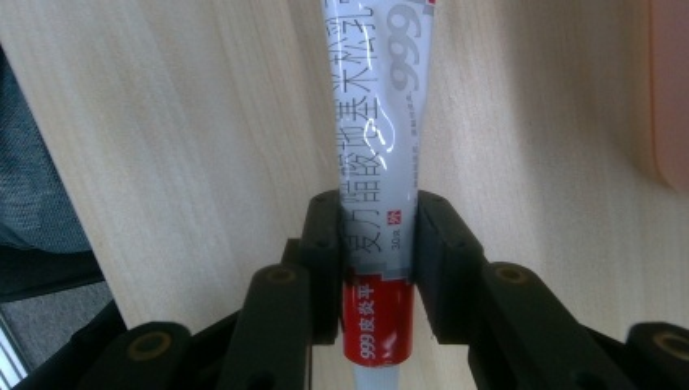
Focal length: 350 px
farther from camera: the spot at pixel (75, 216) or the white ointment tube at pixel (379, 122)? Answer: spot at pixel (75, 216)
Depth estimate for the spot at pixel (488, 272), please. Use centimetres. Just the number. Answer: 6.3
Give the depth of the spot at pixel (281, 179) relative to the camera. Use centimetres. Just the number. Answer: 12.9
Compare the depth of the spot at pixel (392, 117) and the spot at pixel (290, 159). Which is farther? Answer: spot at pixel (290, 159)
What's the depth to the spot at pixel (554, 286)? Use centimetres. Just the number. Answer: 13.7
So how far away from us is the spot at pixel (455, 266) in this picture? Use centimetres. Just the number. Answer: 6.5
